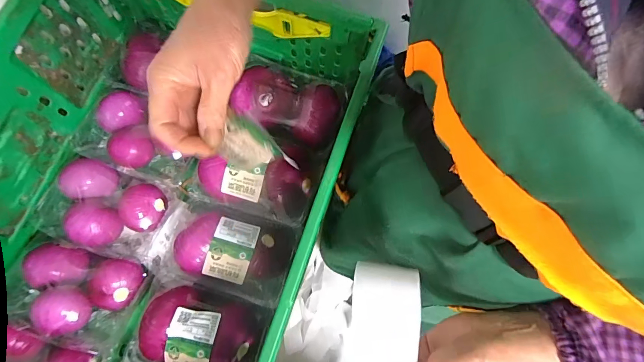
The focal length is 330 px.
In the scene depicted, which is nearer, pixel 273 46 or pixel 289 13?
pixel 289 13

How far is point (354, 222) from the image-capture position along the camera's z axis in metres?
0.44

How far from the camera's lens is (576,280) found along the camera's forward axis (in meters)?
0.18

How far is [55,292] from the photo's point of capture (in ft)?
1.35

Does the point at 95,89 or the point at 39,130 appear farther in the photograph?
the point at 95,89

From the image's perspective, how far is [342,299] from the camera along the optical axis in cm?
114.4

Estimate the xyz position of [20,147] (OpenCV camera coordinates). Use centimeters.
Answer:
(-37.7, -4.2, 41.9)

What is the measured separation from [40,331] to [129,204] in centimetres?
17.3

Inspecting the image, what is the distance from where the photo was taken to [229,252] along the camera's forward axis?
1.431ft

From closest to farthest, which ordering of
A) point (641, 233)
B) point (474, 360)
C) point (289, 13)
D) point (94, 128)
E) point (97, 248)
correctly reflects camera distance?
point (641, 233) < point (474, 360) < point (289, 13) < point (97, 248) < point (94, 128)

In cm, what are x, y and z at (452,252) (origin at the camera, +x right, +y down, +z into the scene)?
(11.7, 6.4, 30.0)

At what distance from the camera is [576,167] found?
0.469 feet

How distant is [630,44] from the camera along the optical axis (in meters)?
0.13

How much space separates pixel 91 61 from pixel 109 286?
1.072ft

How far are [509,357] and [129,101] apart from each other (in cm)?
55.7

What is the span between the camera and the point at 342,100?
1.615ft

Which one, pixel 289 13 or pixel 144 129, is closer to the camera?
pixel 289 13

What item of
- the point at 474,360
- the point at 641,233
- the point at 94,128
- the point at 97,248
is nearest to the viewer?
the point at 641,233

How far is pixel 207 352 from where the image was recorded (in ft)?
1.30

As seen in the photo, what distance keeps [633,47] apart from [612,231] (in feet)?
0.24

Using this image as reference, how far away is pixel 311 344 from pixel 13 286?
836 mm

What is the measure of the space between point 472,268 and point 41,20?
1.795 ft

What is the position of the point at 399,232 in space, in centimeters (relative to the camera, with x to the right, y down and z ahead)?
(8.0, 5.4, 34.8)
